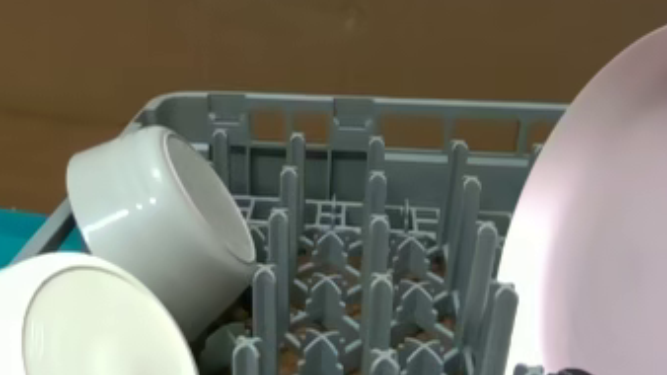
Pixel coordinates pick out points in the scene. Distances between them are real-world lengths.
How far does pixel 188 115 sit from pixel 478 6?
0.883ft

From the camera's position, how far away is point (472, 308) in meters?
0.366

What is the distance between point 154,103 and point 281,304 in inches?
7.52

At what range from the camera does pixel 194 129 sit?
0.483m

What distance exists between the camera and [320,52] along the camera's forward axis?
613mm

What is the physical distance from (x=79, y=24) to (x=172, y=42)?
111 millimetres

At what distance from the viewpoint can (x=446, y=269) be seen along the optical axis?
1.412ft

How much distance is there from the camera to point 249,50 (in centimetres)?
62.6

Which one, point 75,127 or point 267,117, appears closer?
point 267,117

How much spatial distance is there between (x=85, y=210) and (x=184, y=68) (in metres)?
0.391

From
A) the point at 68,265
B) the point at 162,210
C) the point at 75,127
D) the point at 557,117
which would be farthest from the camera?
the point at 75,127

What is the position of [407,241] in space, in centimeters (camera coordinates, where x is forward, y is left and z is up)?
(43.4, -4.7, -3.5)

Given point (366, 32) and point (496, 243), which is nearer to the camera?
point (496, 243)

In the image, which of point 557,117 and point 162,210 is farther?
point 557,117

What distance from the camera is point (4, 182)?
0.557 meters

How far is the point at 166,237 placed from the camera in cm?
28.6

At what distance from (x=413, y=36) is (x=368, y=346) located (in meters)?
0.326

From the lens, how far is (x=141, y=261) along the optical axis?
0.283 meters

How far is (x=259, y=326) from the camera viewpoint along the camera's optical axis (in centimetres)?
30.5

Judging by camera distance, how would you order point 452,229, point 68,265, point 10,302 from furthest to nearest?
point 452,229
point 68,265
point 10,302

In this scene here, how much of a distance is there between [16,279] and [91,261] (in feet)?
0.106

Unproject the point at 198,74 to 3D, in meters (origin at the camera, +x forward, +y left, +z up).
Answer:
(0.648, 0.140, 0.117)

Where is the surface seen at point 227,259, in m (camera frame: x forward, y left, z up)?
(0.305, 0.051, -0.035)
